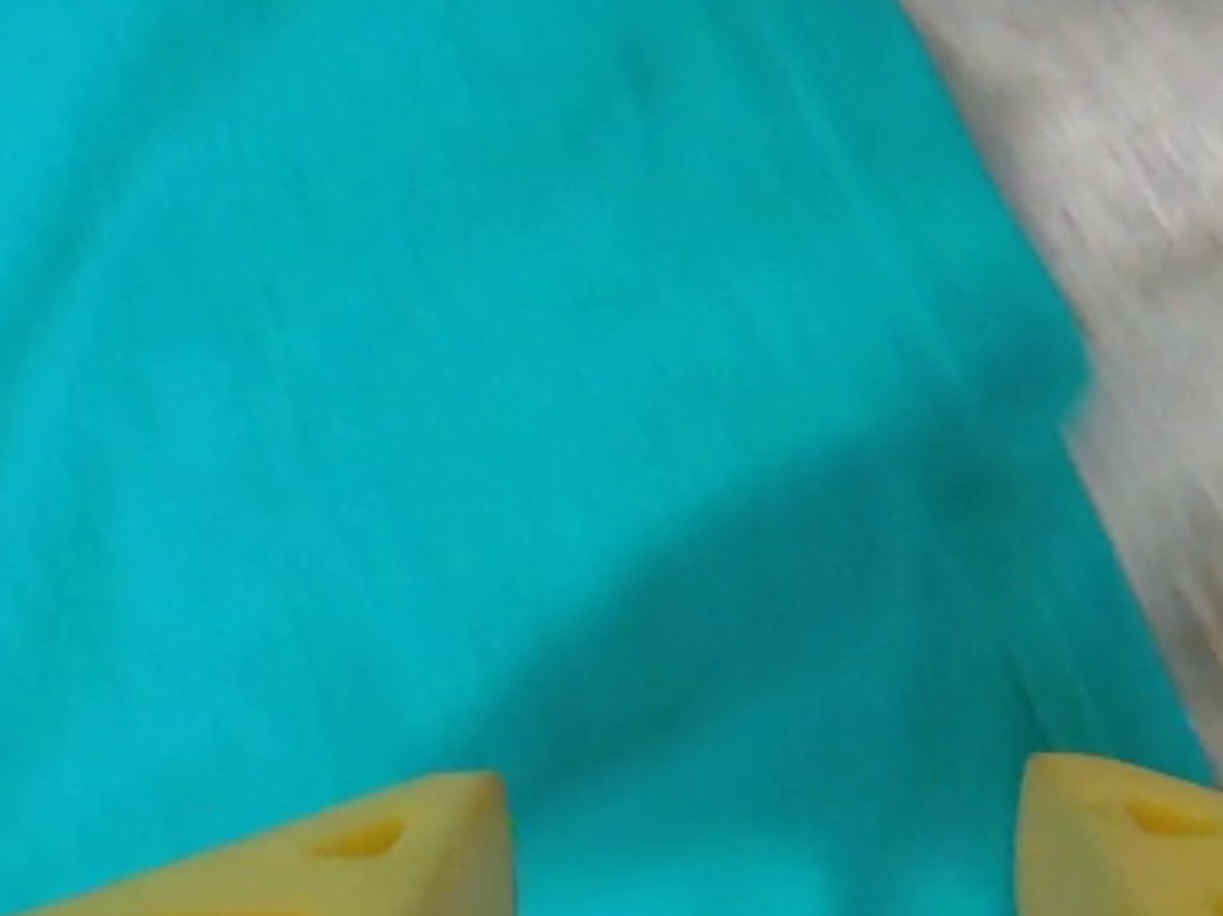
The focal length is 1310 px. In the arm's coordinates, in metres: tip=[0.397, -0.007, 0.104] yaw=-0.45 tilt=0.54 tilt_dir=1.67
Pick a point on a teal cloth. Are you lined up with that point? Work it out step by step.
Teal cloth: at (281, 201)
Spot straight below the gripper: (959, 599)
Gap right in the image ≈ -0.104 m
Gap up in the image ≈ 0.060 m
Image right, in the arm's axes = (cos(yaw), sin(yaw)) = (cos(-0.45), sin(-0.45)) = (0.900, -0.435)
Image up, in the arm's axes = (-sin(yaw), cos(yaw)) = (0.435, 0.900)
Move = gap right · image right + gap up · image up = -0.104 · (0.900, -0.435) + 0.060 · (0.435, 0.900) = (-0.068, 0.099) m
New position = tip + move = (0.397, -0.007) + (-0.068, 0.099) = (0.329, 0.092) m
Distance to move = √((-0.068)² + 0.099²) = 0.120 m
Lined up (within 0.02 m)? 0.120 ≥ 0.02, so no
